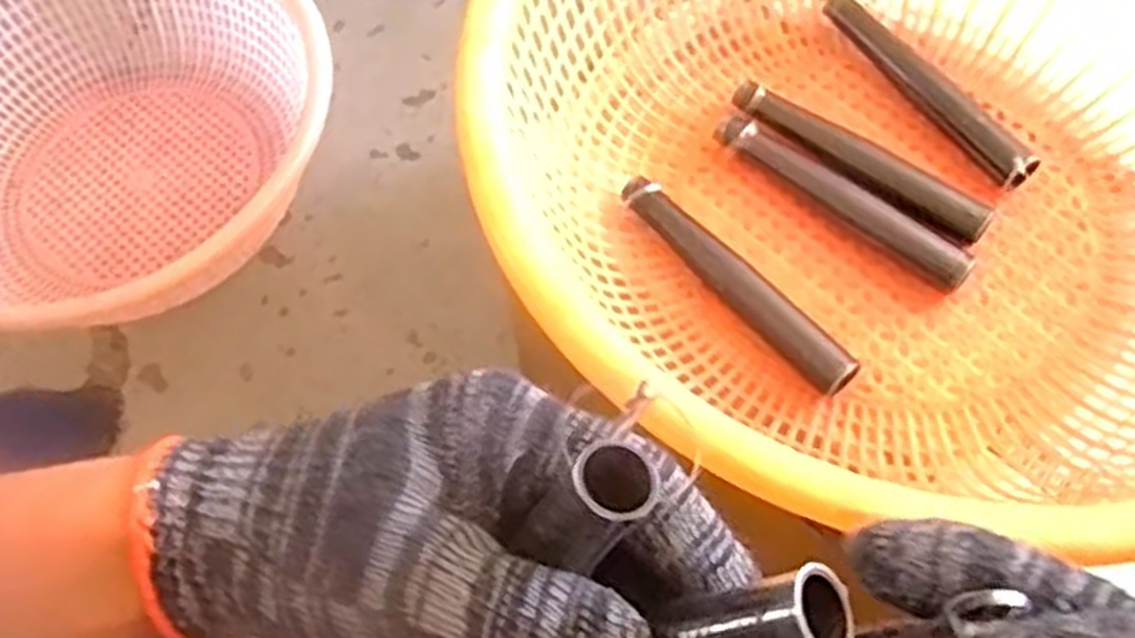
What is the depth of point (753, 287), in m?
0.473
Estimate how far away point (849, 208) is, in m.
0.492
